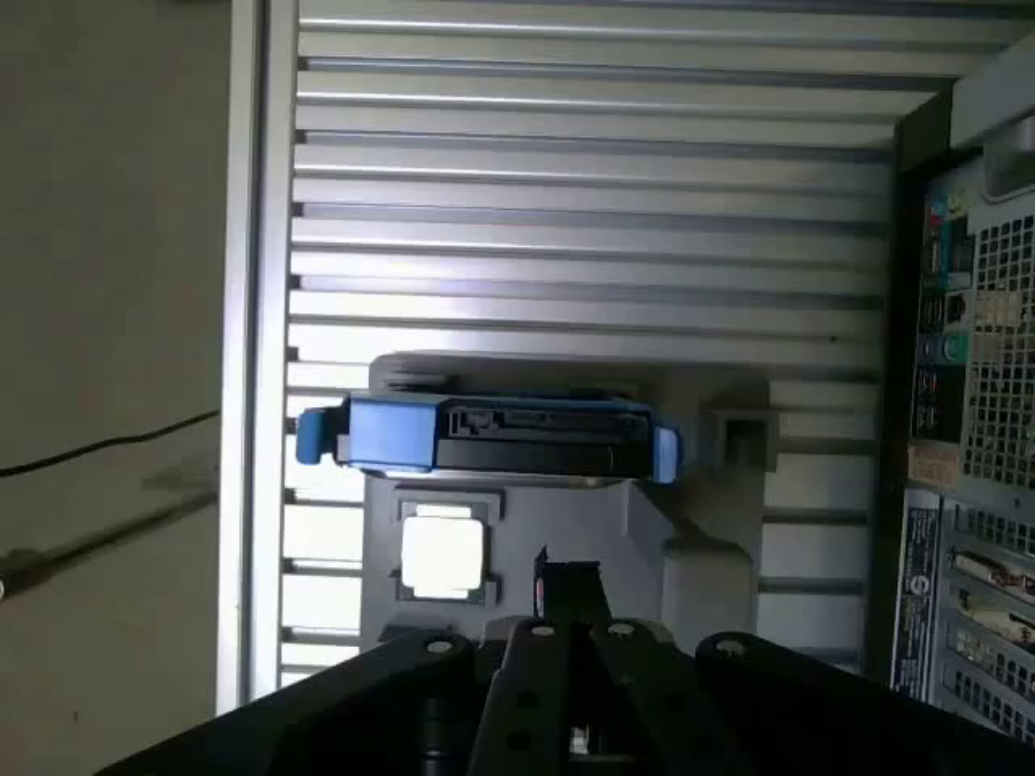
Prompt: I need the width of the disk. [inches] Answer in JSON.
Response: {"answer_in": 1.0}

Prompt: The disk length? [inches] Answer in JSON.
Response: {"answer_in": 4.2}

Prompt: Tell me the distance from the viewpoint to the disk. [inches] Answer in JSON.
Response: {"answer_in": 7.7}

